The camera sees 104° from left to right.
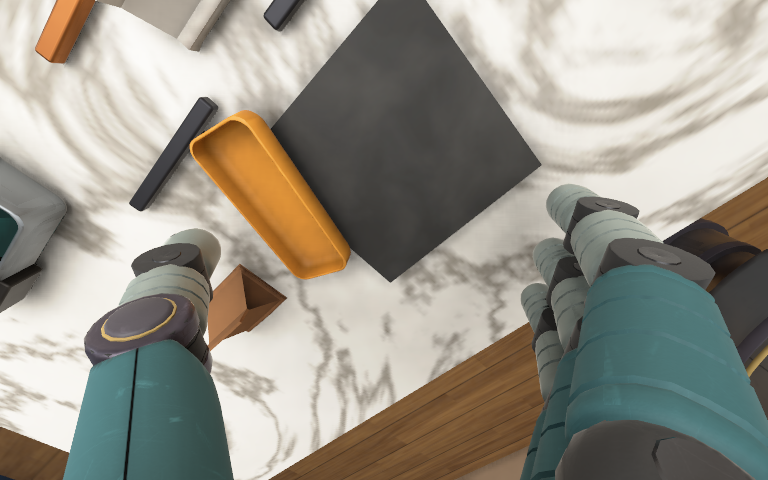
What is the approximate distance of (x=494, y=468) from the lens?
2.08 meters

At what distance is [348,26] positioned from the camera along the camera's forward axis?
177 millimetres

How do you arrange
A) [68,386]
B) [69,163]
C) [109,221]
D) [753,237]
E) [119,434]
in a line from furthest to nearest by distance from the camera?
[753,237]
[68,386]
[109,221]
[69,163]
[119,434]

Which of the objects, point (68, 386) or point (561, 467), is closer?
point (561, 467)

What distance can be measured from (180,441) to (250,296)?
18.0 cm

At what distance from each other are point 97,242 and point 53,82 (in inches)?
4.54

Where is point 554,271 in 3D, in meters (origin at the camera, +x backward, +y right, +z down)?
(-0.173, 0.098, 0.018)

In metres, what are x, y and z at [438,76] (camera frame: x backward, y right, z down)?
(-0.179, 0.032, -0.097)

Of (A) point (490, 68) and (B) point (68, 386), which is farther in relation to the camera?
(B) point (68, 386)

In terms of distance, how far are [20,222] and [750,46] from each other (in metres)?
0.47

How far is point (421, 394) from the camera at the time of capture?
5.799 feet

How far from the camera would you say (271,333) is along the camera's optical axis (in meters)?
0.29

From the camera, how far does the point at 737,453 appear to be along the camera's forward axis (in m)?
0.05

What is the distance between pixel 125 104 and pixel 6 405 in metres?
0.39

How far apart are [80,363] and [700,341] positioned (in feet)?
1.50

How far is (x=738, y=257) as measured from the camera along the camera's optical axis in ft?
1.77

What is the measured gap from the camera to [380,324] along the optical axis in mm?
285

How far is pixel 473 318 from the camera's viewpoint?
0.927ft

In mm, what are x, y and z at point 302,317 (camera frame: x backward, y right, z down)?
(-280, -75, 72)

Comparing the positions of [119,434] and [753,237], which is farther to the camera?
[753,237]

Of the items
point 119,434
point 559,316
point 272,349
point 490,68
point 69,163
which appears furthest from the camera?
point 272,349

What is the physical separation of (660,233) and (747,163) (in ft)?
0.22

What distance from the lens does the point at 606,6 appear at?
0.572 ft
